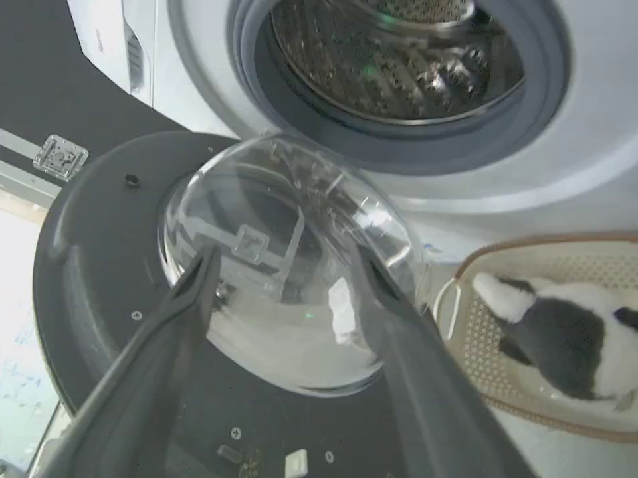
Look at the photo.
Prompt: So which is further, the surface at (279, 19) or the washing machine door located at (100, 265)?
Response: surface at (279, 19)

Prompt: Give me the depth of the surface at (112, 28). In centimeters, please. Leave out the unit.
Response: 39.0

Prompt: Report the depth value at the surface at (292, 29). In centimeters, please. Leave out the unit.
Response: 43.5

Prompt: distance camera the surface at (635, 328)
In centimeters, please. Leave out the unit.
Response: 40.8

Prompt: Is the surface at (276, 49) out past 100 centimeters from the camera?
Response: No

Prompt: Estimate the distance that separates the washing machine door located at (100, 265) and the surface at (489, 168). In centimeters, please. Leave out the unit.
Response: 45.1

